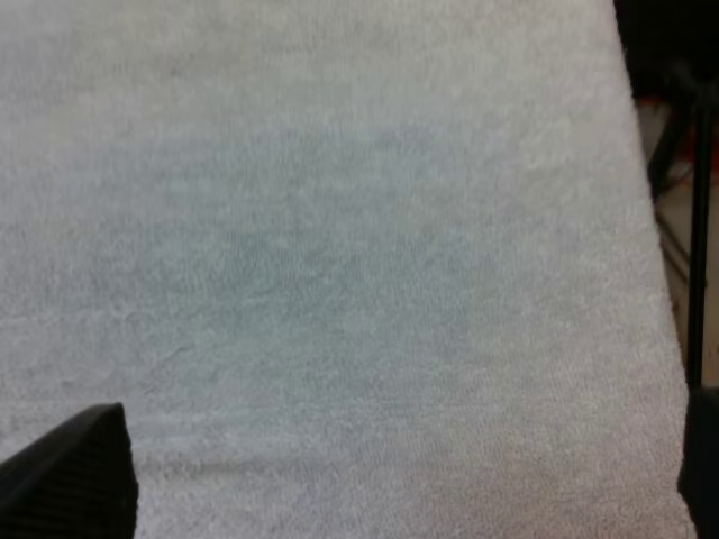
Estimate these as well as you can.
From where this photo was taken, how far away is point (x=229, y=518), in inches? 13.7
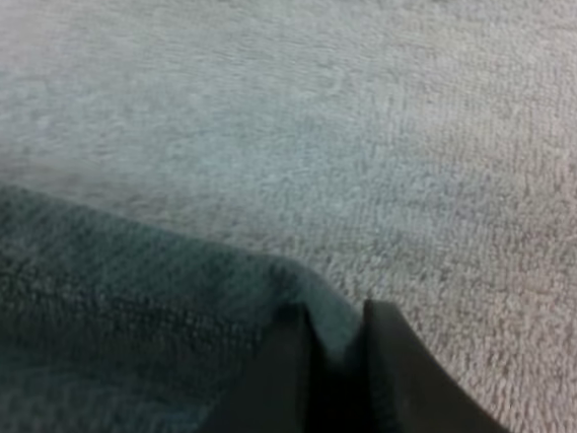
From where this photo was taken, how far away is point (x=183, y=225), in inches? 7.8
